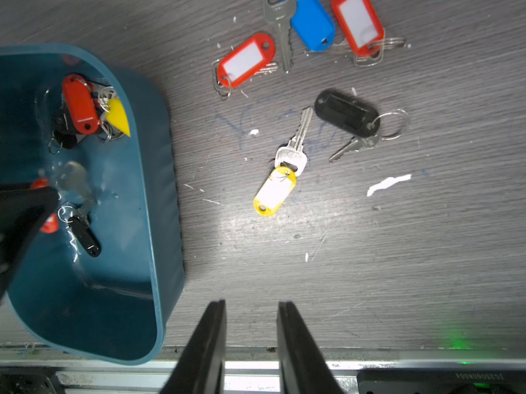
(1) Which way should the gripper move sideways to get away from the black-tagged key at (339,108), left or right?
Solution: left
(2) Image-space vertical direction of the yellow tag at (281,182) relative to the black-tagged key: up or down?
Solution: down
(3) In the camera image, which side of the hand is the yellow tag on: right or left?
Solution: right
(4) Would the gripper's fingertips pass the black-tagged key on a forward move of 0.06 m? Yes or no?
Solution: No.
